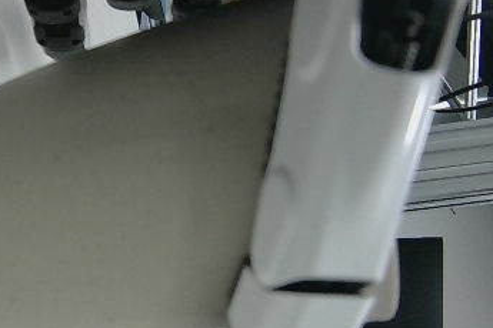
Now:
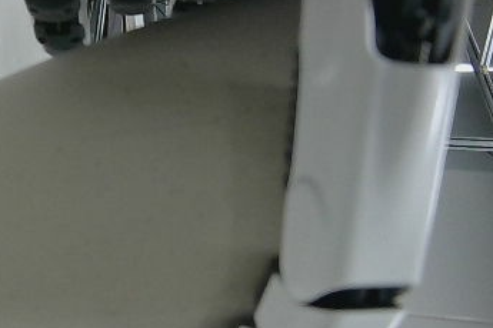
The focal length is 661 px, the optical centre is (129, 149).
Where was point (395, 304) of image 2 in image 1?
on the gripper
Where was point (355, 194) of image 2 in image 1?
moved
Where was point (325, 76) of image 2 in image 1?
moved
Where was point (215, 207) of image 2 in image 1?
moved
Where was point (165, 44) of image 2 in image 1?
on the gripper
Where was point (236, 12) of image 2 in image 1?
on the gripper
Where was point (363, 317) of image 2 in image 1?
on the gripper
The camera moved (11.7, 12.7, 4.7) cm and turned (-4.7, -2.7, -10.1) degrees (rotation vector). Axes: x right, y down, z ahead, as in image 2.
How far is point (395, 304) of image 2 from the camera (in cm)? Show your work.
Same point in image 1: it moves with the camera, so can't triangulate
Depth by eye ≈ 8.9 cm
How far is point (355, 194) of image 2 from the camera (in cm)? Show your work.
Same point in image 1: it moved, so can't triangulate
Depth by eye ≈ 8.2 cm
